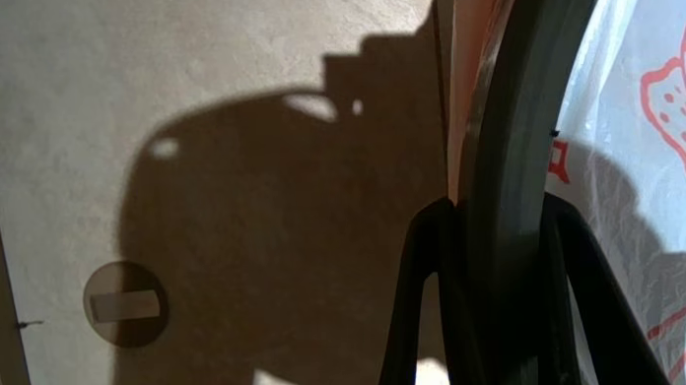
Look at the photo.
From the viewpoint of this photo, the surface at [235, 154] is 0.435 m away.
Relative to the camera, the surface at [379, 46] sits at a depth of 0.412 m.
In this image, the depth of the surface at [33, 372] is roughly 0.475 m.
From the lens, the surface at [202, 75] is about 0.440 m away.
The surface at [50, 371] sits 0.472 m from the camera.
Measured from the camera, the surface at [128, 58] is 0.453 m away.
The surface at [95, 249] has a depth from the camera of 0.461 m.
